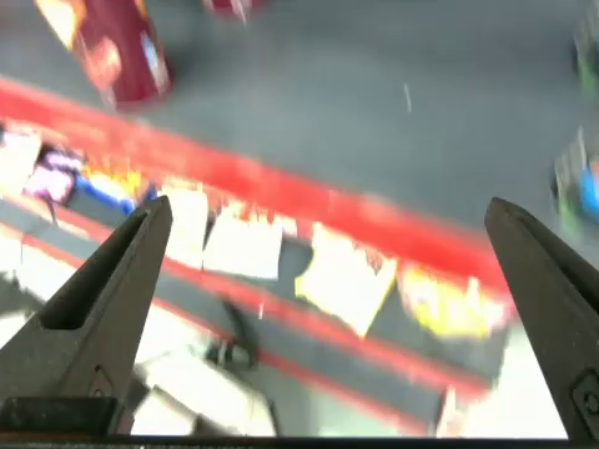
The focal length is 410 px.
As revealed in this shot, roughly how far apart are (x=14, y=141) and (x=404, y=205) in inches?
37.10

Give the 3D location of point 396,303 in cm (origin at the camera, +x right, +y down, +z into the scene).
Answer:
(15.2, 12.6, 66.0)

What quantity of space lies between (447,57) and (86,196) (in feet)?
2.407

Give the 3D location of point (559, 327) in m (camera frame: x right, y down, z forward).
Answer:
(0.055, 0.022, 0.089)

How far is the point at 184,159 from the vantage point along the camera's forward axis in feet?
1.088

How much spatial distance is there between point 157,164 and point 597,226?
318 mm

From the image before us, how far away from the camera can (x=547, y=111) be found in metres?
0.298

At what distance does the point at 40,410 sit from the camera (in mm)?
63

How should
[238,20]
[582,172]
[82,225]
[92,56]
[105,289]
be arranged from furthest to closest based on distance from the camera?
[82,225] > [238,20] > [92,56] > [582,172] > [105,289]

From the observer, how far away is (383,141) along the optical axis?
11.83 inches

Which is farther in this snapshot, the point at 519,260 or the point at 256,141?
the point at 256,141

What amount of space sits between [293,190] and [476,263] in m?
0.133

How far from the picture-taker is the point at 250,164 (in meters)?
0.307

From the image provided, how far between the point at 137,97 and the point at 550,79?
0.324 m

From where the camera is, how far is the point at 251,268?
702 millimetres

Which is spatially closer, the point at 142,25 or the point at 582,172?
the point at 582,172

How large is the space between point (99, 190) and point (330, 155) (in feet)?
2.116

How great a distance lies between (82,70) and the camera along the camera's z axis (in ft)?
1.239

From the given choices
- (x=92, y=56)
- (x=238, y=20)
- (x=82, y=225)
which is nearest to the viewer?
(x=92, y=56)

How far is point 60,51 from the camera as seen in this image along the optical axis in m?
0.396

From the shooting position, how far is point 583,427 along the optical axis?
0.083m

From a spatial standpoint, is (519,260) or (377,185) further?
(377,185)

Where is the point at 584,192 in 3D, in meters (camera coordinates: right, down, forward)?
(0.164, -0.018, 0.241)
